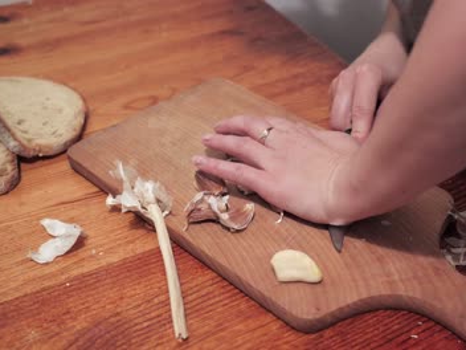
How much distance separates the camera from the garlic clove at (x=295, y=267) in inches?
31.8

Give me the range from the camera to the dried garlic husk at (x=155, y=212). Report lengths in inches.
33.6

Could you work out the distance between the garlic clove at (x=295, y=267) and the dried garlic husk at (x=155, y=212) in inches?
5.3

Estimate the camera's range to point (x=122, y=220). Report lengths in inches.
34.5

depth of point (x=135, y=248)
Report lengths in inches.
33.5

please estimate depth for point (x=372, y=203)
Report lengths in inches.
31.3

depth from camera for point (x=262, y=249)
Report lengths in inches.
32.7

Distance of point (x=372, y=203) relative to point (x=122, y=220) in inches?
8.9

